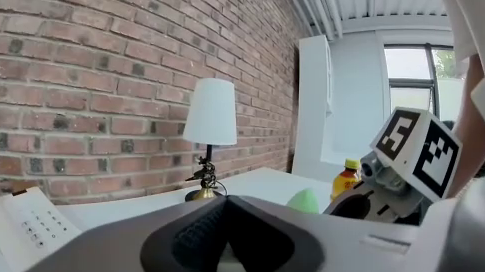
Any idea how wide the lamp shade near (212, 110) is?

12.6 cm.

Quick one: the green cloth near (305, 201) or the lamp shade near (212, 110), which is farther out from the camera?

The lamp shade.

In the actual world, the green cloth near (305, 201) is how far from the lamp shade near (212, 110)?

29.2 cm.

